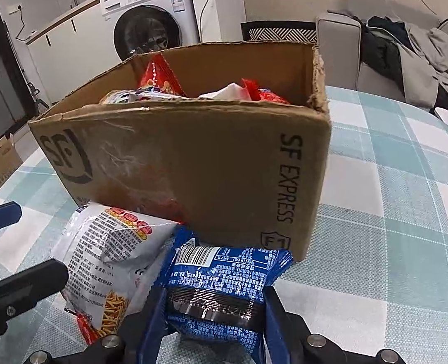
1. nearer the camera? the blue snack pack near column 221, row 288 or the checked tablecloth near column 407, row 276
Answer in a sentence.
The blue snack pack is closer.
2. nearer the camera? point column 392, row 130 or point column 260, row 171
Answer in a sentence.
Point column 260, row 171 is closer.
3. nearer the camera? point column 216, row 267 or point column 351, row 240
Answer in a sentence.
Point column 216, row 267 is closer.
4. What's the distance to the cardboard box near column 201, row 169 from the camera position? Tell me briefly.
Around 0.122 m.
5. Check whether the distance from the camera to point column 183, row 134 exceeds 0.2 m. Write 1 for yes and 0 for no.
0
